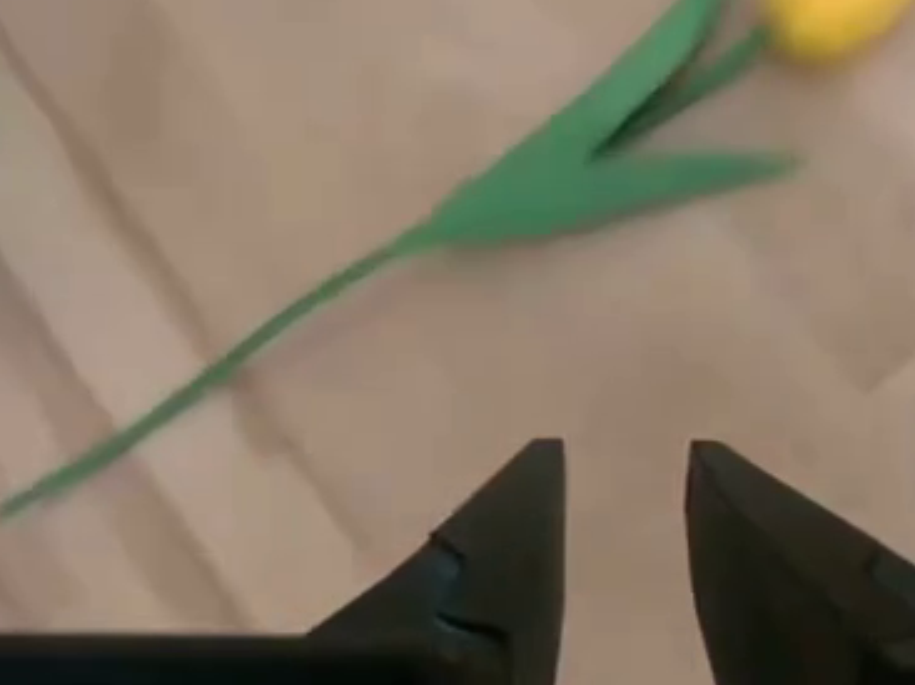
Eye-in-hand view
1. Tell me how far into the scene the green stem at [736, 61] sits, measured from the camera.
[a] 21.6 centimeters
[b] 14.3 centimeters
[a] 21.6 centimeters
